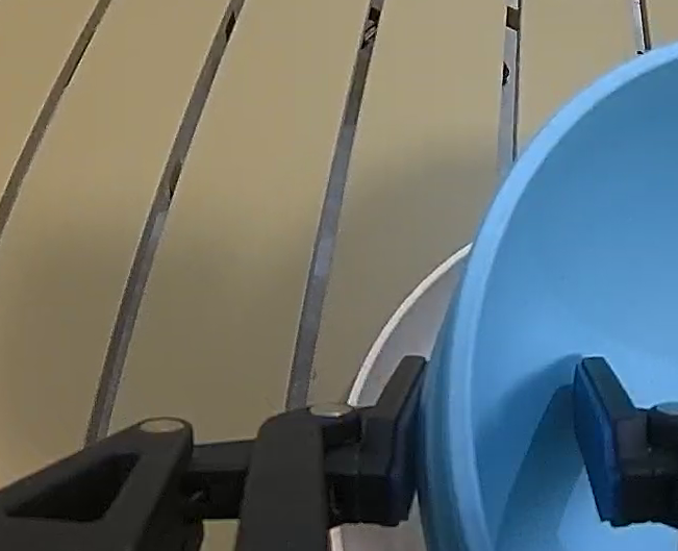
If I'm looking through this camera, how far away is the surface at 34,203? About 10.6 inches
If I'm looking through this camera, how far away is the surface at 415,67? About 11.9 inches
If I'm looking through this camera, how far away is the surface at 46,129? About 11.6 inches
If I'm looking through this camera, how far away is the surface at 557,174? About 5.0 inches
